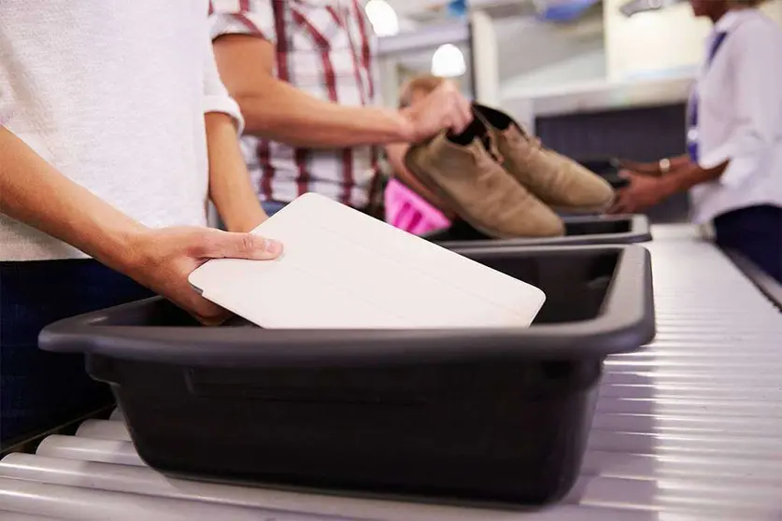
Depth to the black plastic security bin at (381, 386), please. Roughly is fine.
28 inches
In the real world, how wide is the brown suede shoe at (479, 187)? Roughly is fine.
4 inches
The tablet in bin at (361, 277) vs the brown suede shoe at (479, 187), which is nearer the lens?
the tablet in bin
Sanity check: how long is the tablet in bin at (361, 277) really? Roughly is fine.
11 inches
